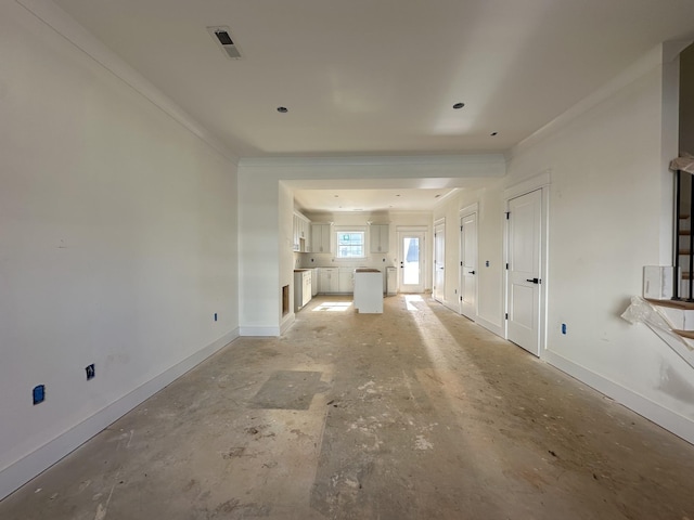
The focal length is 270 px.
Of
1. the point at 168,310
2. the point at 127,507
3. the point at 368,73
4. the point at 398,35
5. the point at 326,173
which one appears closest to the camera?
the point at 127,507

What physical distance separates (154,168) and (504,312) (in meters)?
4.52

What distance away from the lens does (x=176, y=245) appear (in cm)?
262

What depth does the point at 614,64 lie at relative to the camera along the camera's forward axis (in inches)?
78.9

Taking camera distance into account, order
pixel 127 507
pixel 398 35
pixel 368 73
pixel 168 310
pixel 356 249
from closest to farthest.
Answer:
1. pixel 127 507
2. pixel 398 35
3. pixel 368 73
4. pixel 168 310
5. pixel 356 249

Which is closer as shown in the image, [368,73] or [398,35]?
[398,35]

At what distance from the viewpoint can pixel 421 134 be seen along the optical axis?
311 cm

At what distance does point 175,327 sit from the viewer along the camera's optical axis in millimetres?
2617

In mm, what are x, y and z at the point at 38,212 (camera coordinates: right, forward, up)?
(-1731, 1493, 265)

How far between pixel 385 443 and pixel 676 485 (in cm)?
152

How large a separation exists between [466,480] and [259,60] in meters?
3.02

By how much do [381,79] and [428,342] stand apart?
317 centimetres

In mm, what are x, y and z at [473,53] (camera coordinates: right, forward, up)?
(896, 1888, 1465)

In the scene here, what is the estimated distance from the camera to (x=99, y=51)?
1.82m

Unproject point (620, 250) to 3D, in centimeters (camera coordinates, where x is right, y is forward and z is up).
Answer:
(225, 219, 8)

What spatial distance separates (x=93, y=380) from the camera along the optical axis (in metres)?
1.80

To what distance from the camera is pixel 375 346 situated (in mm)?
3594

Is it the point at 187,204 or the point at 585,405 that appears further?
the point at 187,204

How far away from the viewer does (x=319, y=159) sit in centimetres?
387

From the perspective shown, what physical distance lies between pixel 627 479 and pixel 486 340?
237 centimetres

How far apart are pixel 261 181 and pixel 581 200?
12.7 ft

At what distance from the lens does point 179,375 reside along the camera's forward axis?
267cm

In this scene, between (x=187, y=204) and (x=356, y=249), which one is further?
(x=356, y=249)
